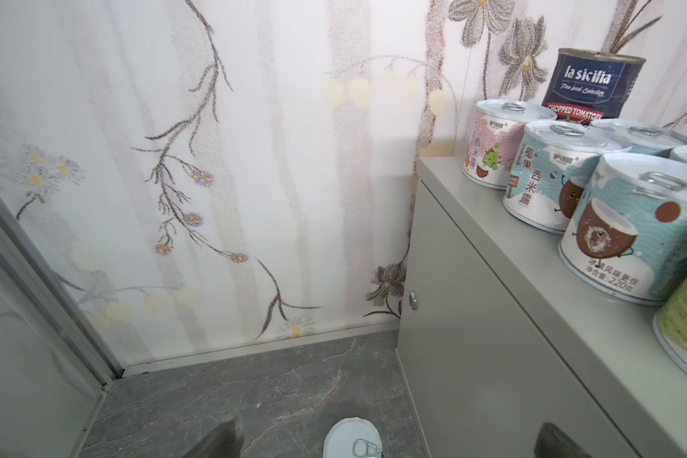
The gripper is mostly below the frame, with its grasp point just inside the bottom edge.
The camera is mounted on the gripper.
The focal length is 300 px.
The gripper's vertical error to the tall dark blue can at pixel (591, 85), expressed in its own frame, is 10 cm up.
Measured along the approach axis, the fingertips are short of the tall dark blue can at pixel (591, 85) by 25 cm.
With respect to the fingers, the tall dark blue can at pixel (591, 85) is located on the right.
